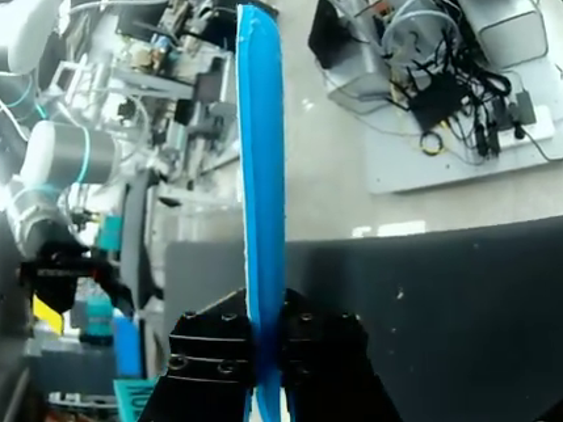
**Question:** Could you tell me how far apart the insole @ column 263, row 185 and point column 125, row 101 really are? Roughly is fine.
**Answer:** Roughly 3800 mm

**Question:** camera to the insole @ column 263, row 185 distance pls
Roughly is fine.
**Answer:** Roughly 74 mm

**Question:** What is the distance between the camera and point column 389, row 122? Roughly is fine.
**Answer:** Roughly 933 mm

